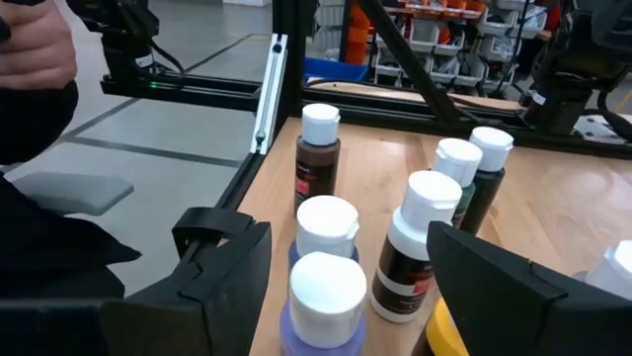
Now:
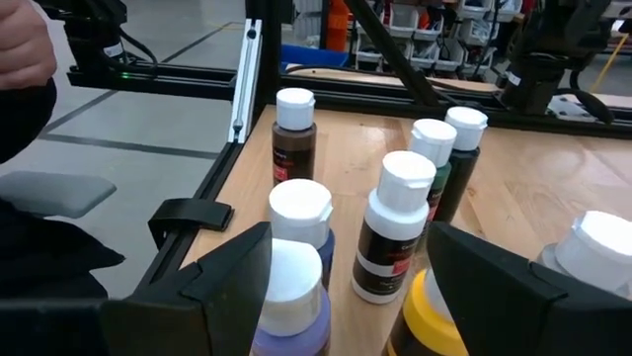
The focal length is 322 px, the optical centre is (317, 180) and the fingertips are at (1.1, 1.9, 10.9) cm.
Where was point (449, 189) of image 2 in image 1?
[472, 209]
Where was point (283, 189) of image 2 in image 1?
[311, 205]
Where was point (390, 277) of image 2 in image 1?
[411, 296]
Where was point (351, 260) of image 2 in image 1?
[371, 278]
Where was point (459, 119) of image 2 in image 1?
[485, 139]
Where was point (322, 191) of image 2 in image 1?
[349, 209]
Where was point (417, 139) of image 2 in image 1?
[441, 159]
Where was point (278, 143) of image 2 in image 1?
[302, 157]
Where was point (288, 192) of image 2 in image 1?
[316, 209]
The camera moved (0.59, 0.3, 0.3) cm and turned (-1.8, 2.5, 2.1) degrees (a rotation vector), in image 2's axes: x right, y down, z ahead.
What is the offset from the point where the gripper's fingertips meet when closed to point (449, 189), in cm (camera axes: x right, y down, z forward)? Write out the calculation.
In image 1: (472, 209)
Lens distortion: small
With the camera's turn undone = (472, 209) rotated by (1.8, -2.5, -2.1) degrees = (455, 193)
Disparity in x = 455 − 449 = 6 px, too small to triangulate
Estimated depth ≈ 22.9 cm
Right of the camera = (x − centre x) × depth ÷ focal length = (449 − 317) × 22.9 ÷ 322 = 9.4 cm
Down from the camera = (y − centre y) × depth ÷ focal length = (189 − 180) × 22.9 ÷ 322 = 0.6 cm
Offset = (right, down, depth) − fingertips = (9.4, 0.6, 22.9) − (1.1, 1.9, 10.9) = (8.3, -1.3, 12.0) cm
Would closing now pinch that exact spot? no
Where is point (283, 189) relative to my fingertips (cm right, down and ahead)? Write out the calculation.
In image 1: (311, 205)
Lens distortion: small
With the camera's turn undone = (311, 205) rotated by (1.8, -2.5, -2.1) degrees = (298, 195)
Disparity in x = 298 − 283 = 15 px
Pixels from centre = 298 − 317 = -19 px
Depth = (focal length × move right − pixels from centre × move ahead) ÷ disparity = (322 × 0.59 − (-19) × 0.3) ÷ 15 = (189.98 − (-5.7)) ÷ 15 = 195.68 ÷ 15 = 13.0 cm
Right of the camera = (x − centre x) × depth ÷ focal length = (283 − 317) × 13.0 ÷ 322 = -1.4 cm
Down from the camera = (y − centre y) × depth ÷ focal length = (189 − 180) × 13.0 ÷ 322 = 0.4 cm
Offset = (right, down, depth) − fingertips = (-1.4, 0.4, 13.0) − (1.1, 1.9, 10.9) = (-2.5, -1.5, 2.1) cm
Would closing now pinch that exact spot? no
